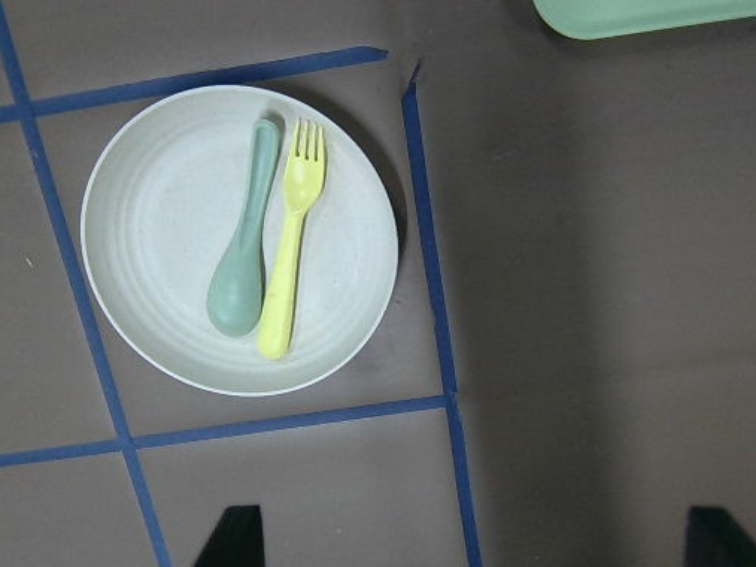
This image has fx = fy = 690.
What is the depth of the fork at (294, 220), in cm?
44.0
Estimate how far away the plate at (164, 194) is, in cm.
41.8
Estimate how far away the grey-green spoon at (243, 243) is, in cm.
43.7
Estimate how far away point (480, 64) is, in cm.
40.2
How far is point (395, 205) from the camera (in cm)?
42.6
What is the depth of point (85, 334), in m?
0.45
